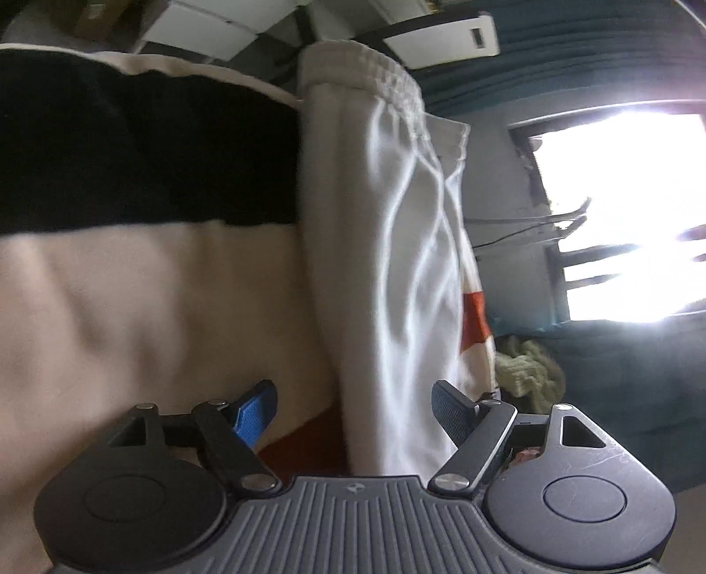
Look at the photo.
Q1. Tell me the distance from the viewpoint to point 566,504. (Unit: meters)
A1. 0.047 m.

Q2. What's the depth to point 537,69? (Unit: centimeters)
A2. 112.6 cm.

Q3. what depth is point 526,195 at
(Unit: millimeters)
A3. 1423 mm.

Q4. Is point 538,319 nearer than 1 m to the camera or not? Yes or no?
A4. No.

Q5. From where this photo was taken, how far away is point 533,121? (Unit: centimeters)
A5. 128.8 cm.

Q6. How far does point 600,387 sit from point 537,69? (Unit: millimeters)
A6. 1658 mm.

